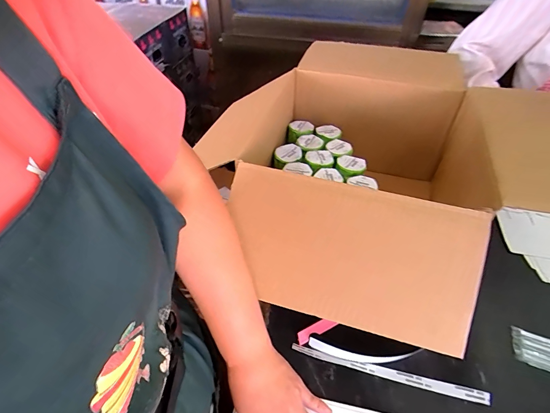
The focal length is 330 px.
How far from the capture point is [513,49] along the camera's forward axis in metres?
0.736

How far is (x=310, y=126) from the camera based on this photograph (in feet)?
2.314

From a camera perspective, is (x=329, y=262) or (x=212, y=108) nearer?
(x=329, y=262)

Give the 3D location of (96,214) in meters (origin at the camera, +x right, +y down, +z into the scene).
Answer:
(-0.096, 0.004, 0.180)

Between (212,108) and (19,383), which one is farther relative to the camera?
(212,108)

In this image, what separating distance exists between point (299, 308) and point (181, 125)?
0.253 metres

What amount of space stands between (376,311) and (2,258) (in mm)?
364

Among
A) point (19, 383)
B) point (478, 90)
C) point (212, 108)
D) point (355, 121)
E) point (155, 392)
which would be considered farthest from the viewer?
point (212, 108)

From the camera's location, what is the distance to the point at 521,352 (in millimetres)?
466

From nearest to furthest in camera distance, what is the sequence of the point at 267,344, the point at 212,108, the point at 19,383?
the point at 19,383
the point at 267,344
the point at 212,108

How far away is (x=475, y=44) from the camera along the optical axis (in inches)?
28.98

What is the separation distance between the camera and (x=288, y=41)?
1099mm

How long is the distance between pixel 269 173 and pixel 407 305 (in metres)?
0.233

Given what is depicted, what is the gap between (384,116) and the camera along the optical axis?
26.91 inches

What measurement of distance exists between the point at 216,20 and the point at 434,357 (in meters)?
1.165

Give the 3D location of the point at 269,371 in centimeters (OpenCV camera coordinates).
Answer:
(-0.6, 18.8, 37.8)

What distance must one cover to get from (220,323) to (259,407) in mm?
100

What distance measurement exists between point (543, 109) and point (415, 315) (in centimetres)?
40.2

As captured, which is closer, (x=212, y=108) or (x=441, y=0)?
(x=441, y=0)

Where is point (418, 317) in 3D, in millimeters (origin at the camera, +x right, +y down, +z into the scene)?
(168, 130, 389)

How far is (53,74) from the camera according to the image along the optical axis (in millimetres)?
175

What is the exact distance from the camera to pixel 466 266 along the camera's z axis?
386 mm

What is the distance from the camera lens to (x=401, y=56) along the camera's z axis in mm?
725
